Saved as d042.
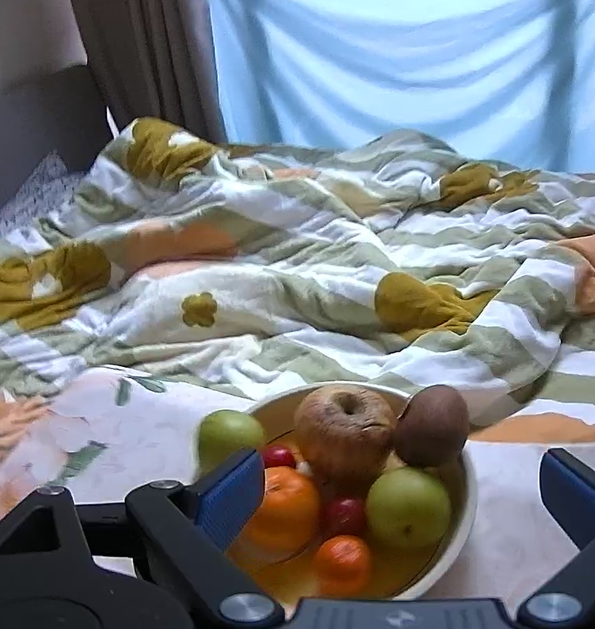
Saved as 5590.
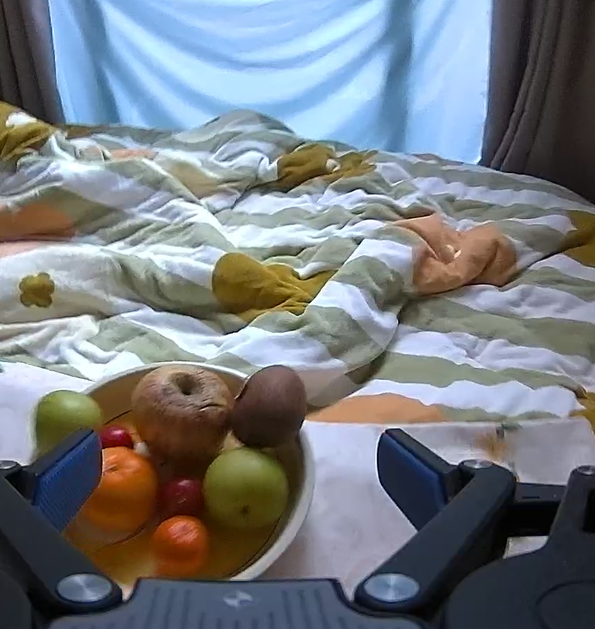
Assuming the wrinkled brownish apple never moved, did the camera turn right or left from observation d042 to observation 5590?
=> right
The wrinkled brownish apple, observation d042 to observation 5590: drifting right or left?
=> left
